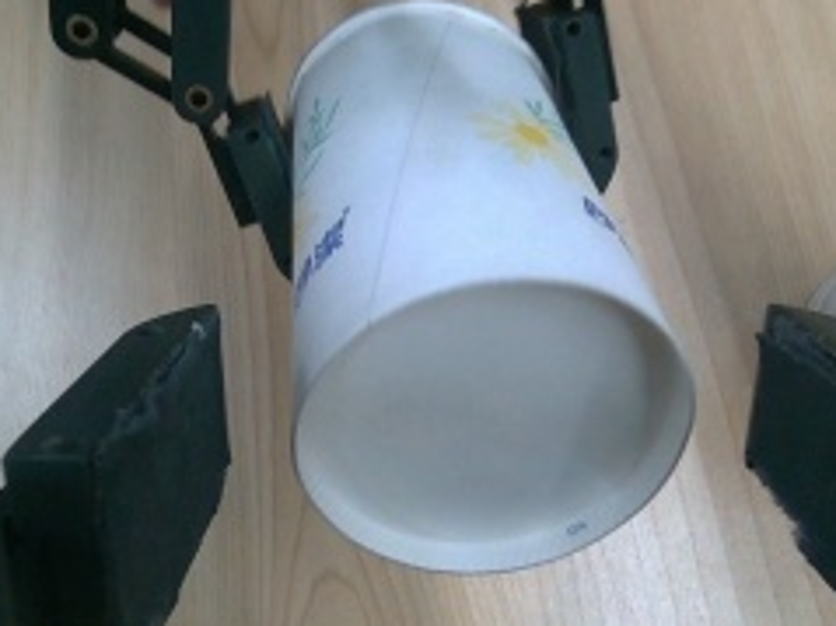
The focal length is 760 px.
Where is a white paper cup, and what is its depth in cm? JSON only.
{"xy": [498, 396], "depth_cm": 10.4}
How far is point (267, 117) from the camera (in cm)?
14.4
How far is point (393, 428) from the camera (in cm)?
10.5
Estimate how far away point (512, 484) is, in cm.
11.3
